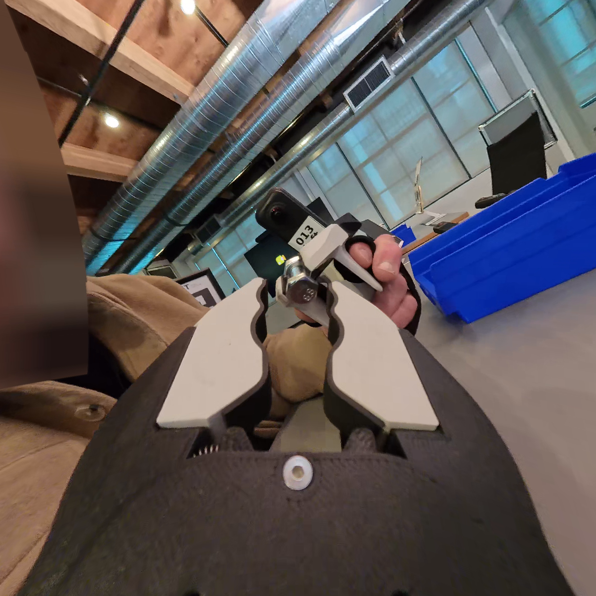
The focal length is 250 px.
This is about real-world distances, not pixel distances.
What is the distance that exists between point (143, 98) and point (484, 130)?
3207 millimetres

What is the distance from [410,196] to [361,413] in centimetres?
544.2

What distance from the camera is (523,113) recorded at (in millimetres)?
1367

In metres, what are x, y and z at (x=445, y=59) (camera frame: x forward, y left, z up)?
(4.041, -2.385, 3.860)

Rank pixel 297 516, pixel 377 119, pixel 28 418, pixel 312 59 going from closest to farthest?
pixel 297 516 → pixel 28 418 → pixel 312 59 → pixel 377 119

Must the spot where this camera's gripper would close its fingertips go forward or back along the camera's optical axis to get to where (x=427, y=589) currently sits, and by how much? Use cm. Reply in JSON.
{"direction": "back", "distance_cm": 10.7}

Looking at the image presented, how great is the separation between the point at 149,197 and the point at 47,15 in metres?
1.649

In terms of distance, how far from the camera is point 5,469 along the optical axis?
0.170 meters

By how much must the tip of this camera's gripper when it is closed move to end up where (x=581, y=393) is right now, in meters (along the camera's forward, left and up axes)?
(0.038, -0.206, -0.078)

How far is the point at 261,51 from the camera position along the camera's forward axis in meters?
2.273

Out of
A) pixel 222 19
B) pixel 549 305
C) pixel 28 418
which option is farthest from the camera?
pixel 222 19

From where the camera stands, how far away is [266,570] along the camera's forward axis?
39 mm

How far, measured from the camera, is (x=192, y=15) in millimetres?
2295

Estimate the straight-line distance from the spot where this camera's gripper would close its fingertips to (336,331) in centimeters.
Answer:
5.2

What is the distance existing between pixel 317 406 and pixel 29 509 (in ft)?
1.031

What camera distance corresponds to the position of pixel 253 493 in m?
0.047

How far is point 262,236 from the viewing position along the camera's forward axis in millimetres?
4348

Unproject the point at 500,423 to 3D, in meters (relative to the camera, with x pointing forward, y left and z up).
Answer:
(0.197, -0.159, -0.099)

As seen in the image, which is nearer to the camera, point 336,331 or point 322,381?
point 336,331

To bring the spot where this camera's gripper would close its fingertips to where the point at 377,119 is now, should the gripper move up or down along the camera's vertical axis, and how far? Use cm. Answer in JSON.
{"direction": "up", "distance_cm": 322.9}

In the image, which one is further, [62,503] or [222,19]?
[222,19]

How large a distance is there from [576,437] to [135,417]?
24.8cm

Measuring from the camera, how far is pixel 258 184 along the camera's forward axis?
464.2cm

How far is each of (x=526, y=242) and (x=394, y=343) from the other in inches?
13.08

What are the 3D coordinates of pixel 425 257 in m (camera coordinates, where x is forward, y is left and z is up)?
(0.512, -0.260, 0.083)

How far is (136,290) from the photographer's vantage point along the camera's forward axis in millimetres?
354

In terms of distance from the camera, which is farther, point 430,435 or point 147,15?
point 147,15
